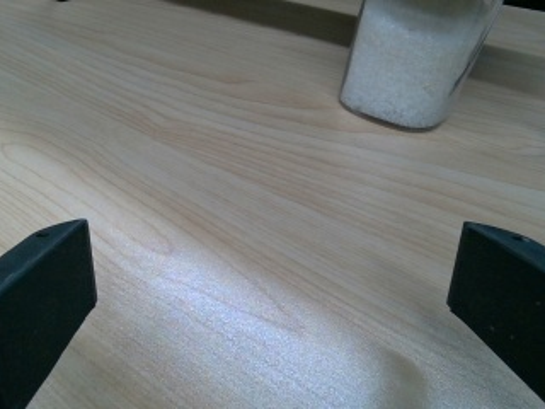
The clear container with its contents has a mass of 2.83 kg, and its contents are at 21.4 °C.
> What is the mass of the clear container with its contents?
2.83 kg
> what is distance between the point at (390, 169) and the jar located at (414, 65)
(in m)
0.074
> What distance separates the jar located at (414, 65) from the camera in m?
0.259
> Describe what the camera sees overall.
A clear container holding white, grainy material is near the top right, partly cut off by the edge of the photo. Two dark gripper fingers come in from the left and right sides, with nothing between them. A patch of light shines in the lower part of the view.
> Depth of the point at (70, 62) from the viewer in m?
0.323
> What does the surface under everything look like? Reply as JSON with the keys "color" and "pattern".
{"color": "light beige", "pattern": "wood grain"}
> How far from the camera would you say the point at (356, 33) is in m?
0.274
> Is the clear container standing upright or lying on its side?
Standing upright
